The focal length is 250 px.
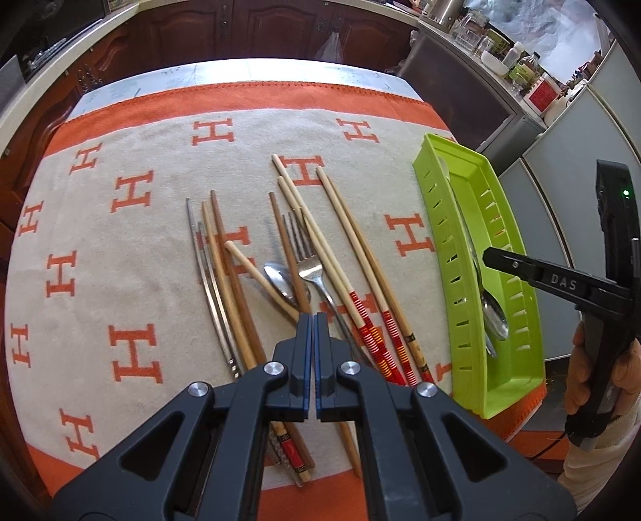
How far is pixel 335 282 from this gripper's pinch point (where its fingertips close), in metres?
0.064

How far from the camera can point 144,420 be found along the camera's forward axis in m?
0.117

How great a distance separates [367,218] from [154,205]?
199 mm

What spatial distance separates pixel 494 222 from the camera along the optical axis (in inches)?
9.93

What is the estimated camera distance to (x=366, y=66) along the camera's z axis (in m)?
0.841

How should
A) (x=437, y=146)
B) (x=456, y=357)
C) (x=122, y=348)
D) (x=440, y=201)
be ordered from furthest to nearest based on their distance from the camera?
1. (x=437, y=146)
2. (x=440, y=201)
3. (x=456, y=357)
4. (x=122, y=348)

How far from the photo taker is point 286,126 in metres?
0.256

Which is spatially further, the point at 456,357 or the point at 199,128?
the point at 199,128

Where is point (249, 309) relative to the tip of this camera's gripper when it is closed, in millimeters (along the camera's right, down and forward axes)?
(-47, 8, 41)

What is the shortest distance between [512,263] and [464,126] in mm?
701

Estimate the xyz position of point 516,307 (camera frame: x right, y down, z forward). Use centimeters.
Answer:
(23.4, 6.5, 20.7)

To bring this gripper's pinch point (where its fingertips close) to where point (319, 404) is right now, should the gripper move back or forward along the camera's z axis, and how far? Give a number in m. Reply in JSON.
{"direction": "back", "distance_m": 0.064}

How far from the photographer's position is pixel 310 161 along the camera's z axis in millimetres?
241

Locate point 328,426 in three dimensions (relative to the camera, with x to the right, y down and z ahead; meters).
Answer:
(0.011, 0.128, 0.148)

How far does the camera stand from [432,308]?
204mm

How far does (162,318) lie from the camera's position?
15.3 cm

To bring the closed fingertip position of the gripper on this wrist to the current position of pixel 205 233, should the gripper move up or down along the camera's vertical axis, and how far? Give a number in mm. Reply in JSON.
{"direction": "up", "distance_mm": 50}

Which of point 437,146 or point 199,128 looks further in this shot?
point 437,146

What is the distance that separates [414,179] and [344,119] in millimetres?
119

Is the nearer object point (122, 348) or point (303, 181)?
point (122, 348)

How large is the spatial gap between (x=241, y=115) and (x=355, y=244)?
20.2 cm

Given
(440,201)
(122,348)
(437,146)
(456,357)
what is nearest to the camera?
(122,348)

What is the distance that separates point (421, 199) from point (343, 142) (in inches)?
4.33

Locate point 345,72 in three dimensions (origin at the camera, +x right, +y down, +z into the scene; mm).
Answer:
(59, -330, 363)

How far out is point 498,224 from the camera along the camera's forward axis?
246 millimetres

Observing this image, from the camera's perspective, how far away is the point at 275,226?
0.667ft

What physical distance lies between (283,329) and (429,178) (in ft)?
0.706
